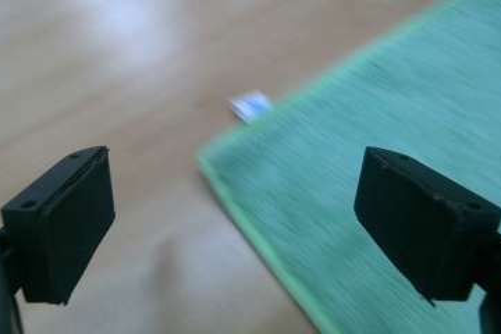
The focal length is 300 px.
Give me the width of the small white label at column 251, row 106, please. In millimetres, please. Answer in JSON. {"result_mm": 22}
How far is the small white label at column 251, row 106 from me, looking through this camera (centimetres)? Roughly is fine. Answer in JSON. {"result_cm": 18}
